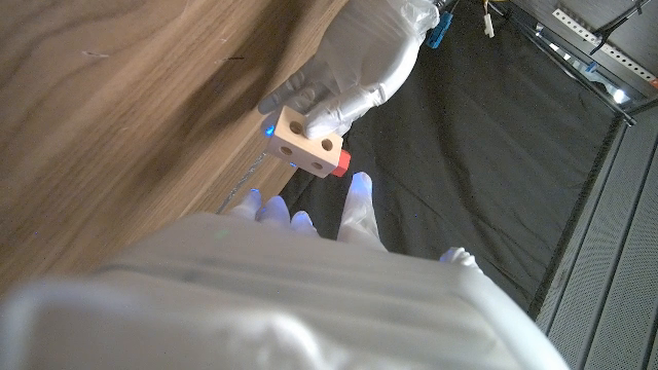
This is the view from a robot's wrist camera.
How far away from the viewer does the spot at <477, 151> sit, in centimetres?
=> ~78.4 centimetres
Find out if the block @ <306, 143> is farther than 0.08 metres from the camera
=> yep
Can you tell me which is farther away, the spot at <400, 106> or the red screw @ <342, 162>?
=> the spot at <400, 106>
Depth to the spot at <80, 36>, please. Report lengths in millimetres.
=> ~124 millimetres
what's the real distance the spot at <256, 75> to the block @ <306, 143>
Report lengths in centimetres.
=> ~13.5 centimetres
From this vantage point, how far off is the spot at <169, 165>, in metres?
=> ~0.234 metres
